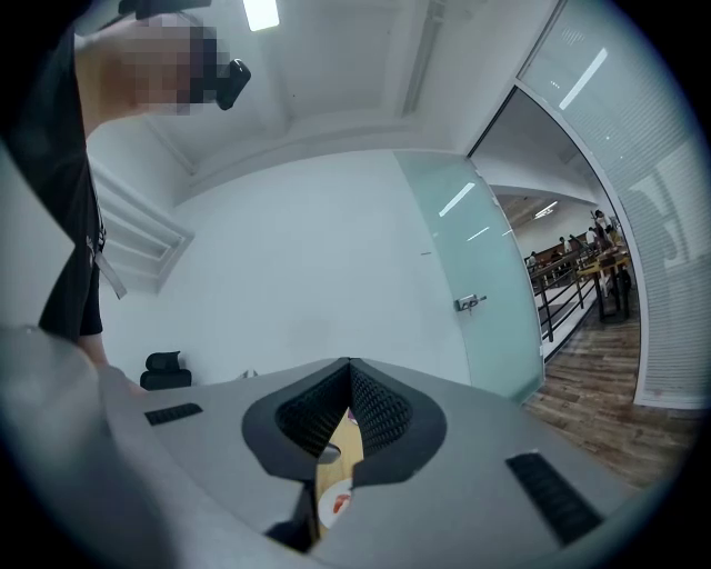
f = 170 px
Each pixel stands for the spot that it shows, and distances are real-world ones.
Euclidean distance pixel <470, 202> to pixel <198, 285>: 2310 mm.
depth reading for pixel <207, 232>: 1114 mm.
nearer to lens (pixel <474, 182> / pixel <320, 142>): Pixel <474, 182>.
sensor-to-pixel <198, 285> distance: 1028 mm.
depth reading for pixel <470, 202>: 1186 mm.
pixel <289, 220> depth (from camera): 1147 mm.
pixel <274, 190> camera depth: 1201 mm.
